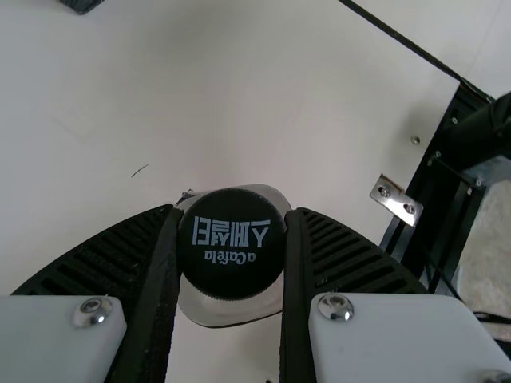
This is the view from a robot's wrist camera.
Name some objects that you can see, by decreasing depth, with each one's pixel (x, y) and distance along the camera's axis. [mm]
black plastic part: [451, 200]; 427 mm
metal bracket: [385, 191]; 405 mm
black plastic part: [484, 135]; 388 mm
black plastic part: [231, 245]; 108 mm
black plastic part: [323, 254]; 95 mm

